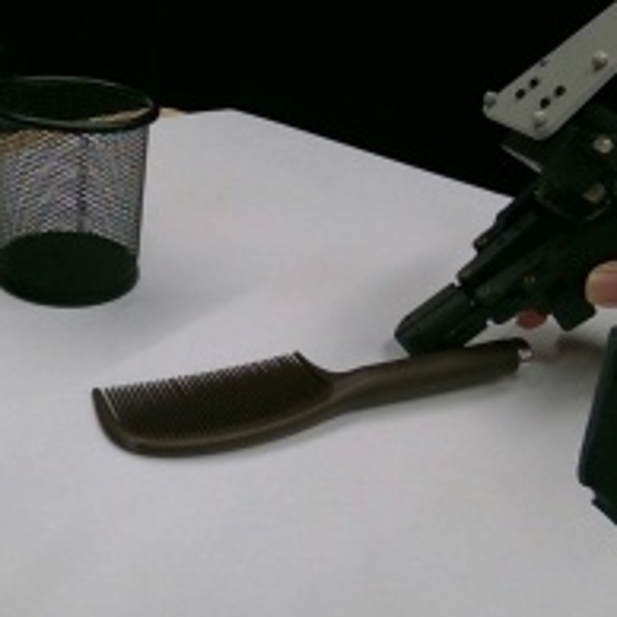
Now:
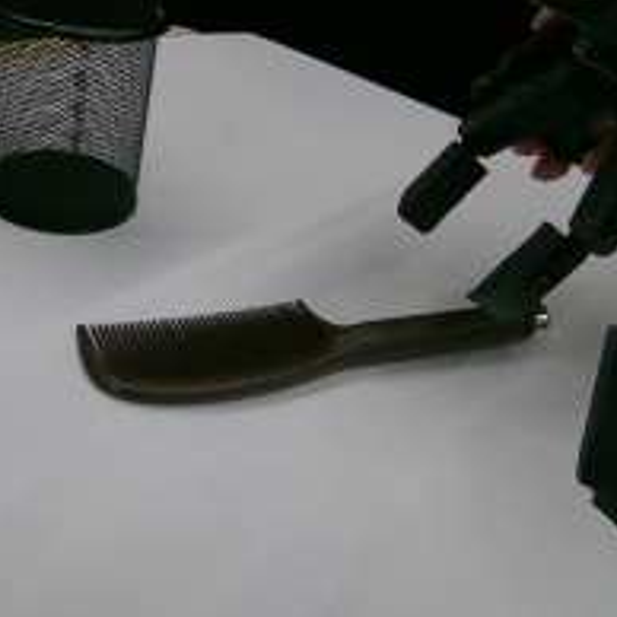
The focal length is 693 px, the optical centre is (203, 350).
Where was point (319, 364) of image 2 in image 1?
[320, 409]
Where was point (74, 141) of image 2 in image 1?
[78, 222]
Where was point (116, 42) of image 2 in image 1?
[112, 132]
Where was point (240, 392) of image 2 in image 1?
[247, 441]
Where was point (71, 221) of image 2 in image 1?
[79, 294]
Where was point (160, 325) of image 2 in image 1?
[169, 384]
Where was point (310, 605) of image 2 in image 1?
out of view
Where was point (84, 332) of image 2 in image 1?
[99, 395]
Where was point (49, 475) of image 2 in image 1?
[75, 528]
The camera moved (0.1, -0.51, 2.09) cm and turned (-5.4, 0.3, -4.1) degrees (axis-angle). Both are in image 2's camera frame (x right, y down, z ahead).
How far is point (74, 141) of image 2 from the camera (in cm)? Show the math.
In image 1: (78, 222)
Lens distortion: small
Without the rotation = (78, 222) rotated by (5.4, -0.3, 4.1) degrees = (83, 144)
Shift in x = 83 − 74 = 9 px, too small to triangulate
Depth ≈ 31.6 cm
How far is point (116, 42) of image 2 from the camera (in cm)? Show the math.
In image 1: (112, 132)
Lens distortion: small
Without the rotation = (112, 132) rotated by (5.4, -0.3, 4.1) degrees = (124, 51)
Shift in y = 51 − 42 = 9 px, too small to triangulate
Depth ≈ 28.9 cm
